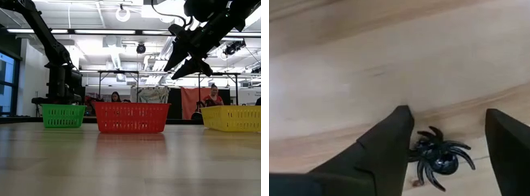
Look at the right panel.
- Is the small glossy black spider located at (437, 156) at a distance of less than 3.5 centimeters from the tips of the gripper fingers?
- Yes.
